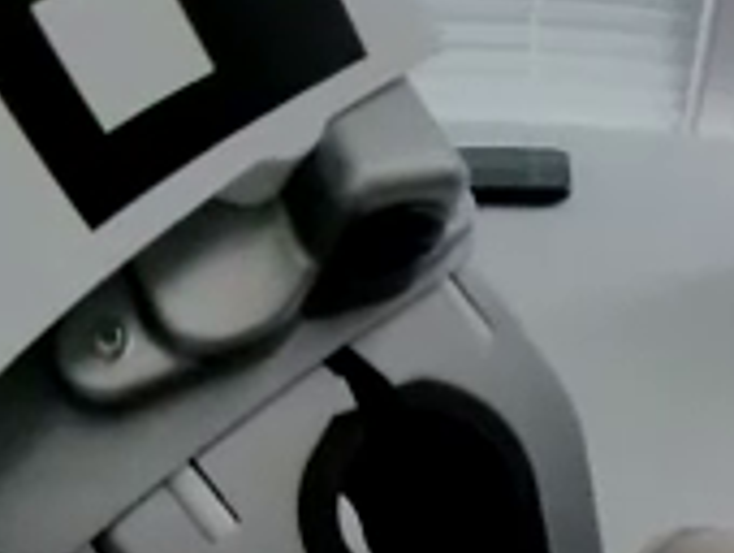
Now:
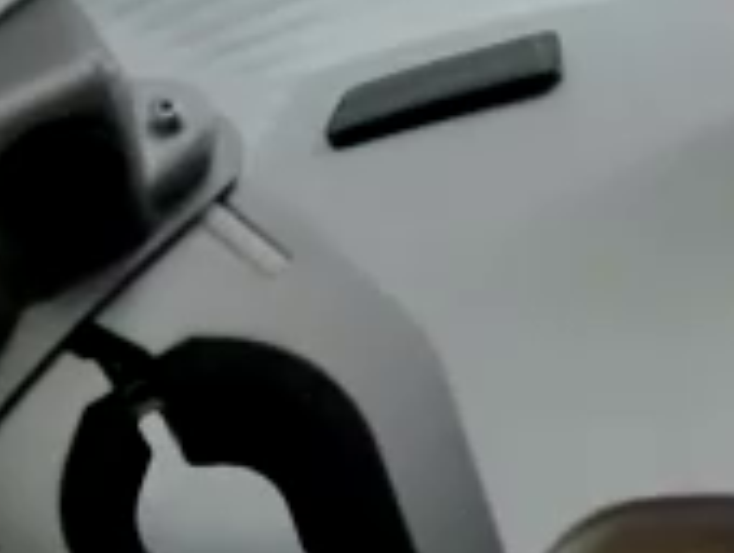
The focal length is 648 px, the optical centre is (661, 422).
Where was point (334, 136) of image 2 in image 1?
hidden
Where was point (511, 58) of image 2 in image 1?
[527, 165]
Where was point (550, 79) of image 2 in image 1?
[558, 194]
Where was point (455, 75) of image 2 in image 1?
[472, 167]
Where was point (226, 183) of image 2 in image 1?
[458, 260]
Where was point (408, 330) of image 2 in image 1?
[545, 409]
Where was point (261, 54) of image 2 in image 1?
hidden
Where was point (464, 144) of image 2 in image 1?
[474, 234]
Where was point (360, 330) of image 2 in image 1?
[518, 402]
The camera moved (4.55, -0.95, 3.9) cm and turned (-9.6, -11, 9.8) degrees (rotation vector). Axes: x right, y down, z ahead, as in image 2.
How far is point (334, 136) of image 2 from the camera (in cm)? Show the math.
Match in image 1: hidden, so can't triangulate
Estimated depth ~ 36.0 cm
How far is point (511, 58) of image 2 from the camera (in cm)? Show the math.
Match in image 1: (527, 165)
Lens distortion: too large to triangulate
Estimated depth ~ 37.9 cm
